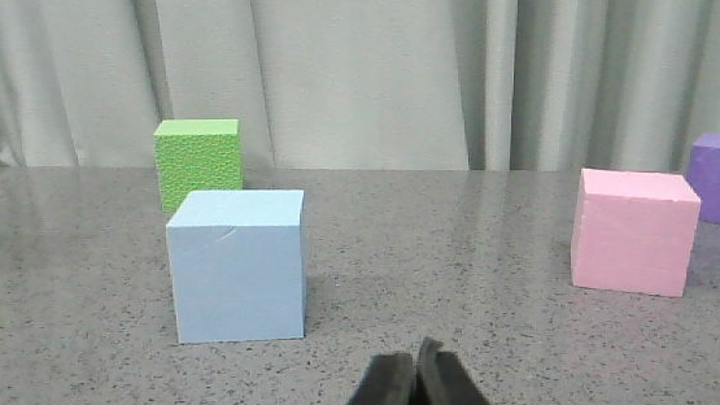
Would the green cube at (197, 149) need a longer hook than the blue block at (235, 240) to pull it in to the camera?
Yes
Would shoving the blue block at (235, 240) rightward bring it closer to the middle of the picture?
Yes
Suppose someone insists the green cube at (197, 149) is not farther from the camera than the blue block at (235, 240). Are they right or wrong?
Wrong
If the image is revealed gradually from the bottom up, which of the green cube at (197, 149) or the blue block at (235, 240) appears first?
The blue block
